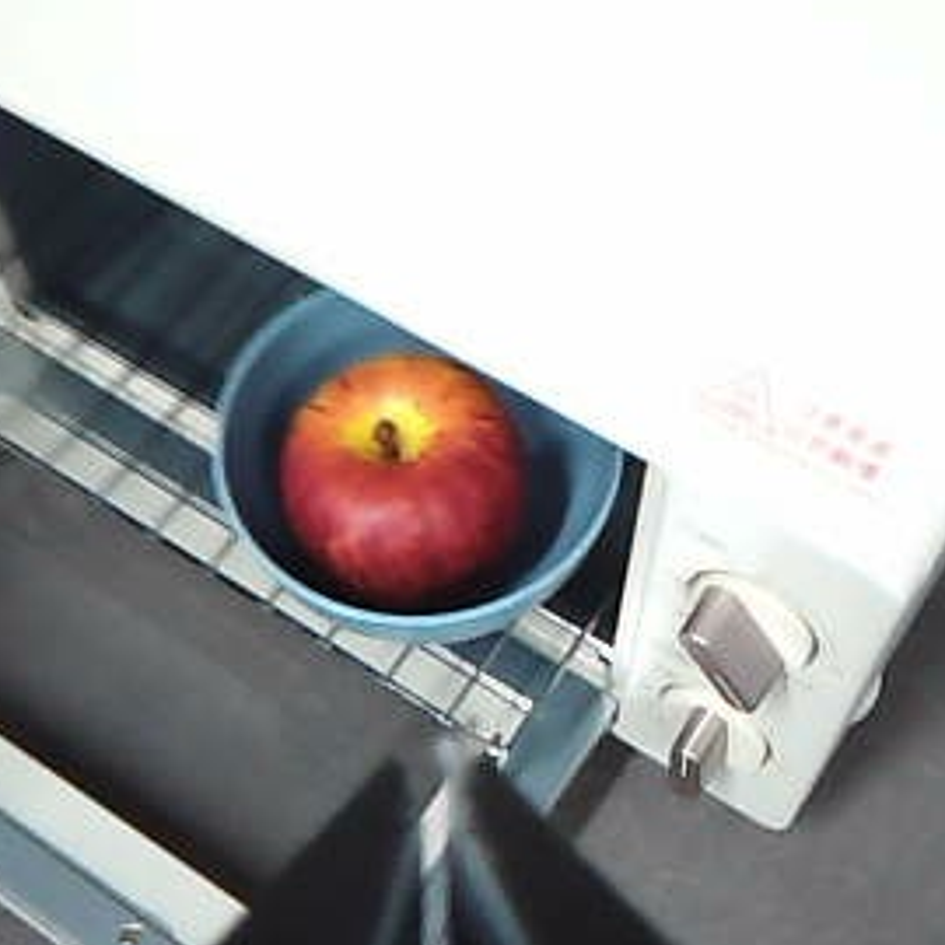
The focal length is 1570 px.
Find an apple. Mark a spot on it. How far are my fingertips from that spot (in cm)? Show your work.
Where the fingertips would meet: pixel (446, 796), depth ≈ 13.4 cm
Apple: pixel (400, 460), depth ≈ 44.7 cm
Forward = object depth - fingertip depth = 44.7 - 13.4 = 31.3 cm
Right of the fingertips ≈ -1.3 cm
Down from the fingertips ≈ -3.5 cm
Total distance = √(forward² + right² + down²) = √(31.3² + (-1.3)² + (-3.5)²) = 31.5 cm
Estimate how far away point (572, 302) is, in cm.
37.4
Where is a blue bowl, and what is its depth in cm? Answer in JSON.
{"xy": [323, 330], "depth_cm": 47.0}
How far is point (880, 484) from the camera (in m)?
0.352
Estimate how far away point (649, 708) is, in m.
0.495
